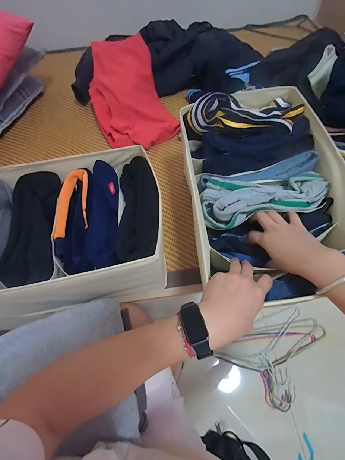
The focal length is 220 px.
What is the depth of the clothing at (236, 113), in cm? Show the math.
Edge pixels: (182, 117), (304, 110)
Real size ~ 24.7 cm
Size in the image = sqrt((304 - 182)**2 + (117 - 110)**2) = 122 px
Distance from the camera = focal length * real size / size in the image = 220 * 24.7 / 122 = 44.5 cm
